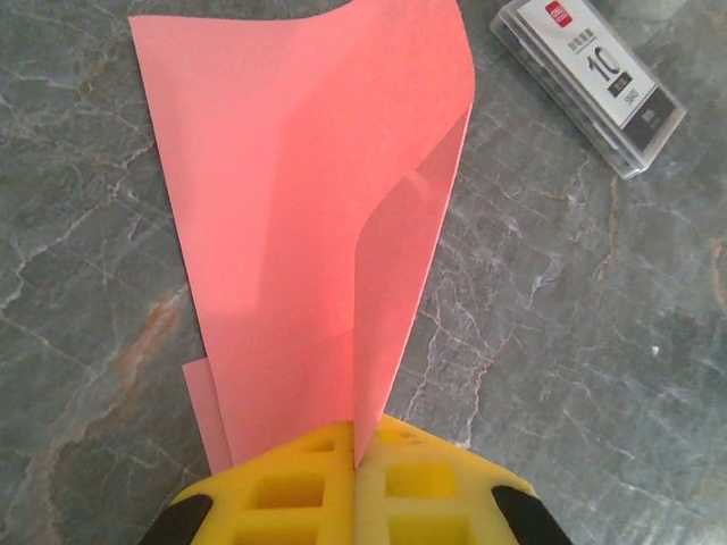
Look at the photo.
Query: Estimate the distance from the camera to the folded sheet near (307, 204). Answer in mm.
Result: Estimated at 128 mm.
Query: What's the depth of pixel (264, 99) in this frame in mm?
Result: Looks like 133 mm.
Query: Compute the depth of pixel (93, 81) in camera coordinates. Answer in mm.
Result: Close to 118 mm.
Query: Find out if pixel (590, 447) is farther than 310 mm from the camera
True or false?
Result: false
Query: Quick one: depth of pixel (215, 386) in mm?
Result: 106 mm from the camera.
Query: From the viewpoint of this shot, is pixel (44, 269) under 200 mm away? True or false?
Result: true
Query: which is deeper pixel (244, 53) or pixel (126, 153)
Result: It's pixel (244, 53).
